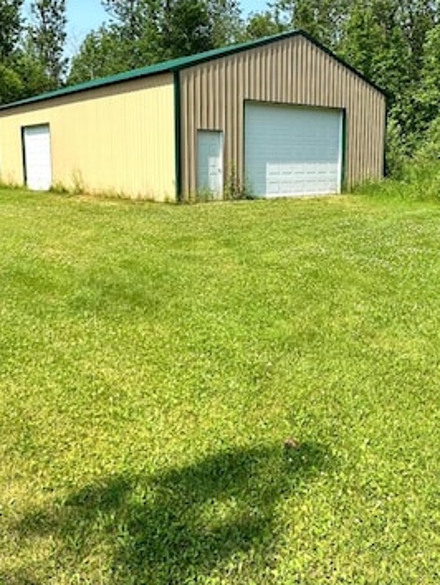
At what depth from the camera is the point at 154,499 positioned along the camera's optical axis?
7.84ft

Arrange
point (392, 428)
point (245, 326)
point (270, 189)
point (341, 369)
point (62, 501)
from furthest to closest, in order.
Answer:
point (270, 189) > point (245, 326) > point (341, 369) > point (392, 428) > point (62, 501)

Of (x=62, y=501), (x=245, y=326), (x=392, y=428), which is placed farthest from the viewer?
(x=245, y=326)

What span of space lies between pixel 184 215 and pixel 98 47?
25.6m

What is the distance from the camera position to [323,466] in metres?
2.58

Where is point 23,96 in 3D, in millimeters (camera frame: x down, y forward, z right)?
(-8165, 22967, -8033)

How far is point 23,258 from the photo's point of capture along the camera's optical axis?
6.66m

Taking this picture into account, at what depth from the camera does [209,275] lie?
5.86 meters

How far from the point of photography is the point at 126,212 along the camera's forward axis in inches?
441

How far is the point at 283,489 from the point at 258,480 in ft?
0.39

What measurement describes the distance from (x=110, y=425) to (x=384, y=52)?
25309 millimetres

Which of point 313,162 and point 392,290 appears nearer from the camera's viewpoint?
point 392,290

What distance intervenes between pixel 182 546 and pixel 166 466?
1.66 ft

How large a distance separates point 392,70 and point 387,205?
14.2 m

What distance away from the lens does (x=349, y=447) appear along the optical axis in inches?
108

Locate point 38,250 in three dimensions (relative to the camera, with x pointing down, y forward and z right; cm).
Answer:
(-57, 715, -227)

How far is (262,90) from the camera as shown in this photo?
43.6ft

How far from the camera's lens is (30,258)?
6.65 m

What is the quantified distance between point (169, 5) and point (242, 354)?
27049 millimetres

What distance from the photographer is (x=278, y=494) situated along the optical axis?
94.8 inches

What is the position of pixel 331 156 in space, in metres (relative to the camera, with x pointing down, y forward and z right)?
(-3.74, 15.08, 3.00)

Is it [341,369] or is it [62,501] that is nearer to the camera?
[62,501]
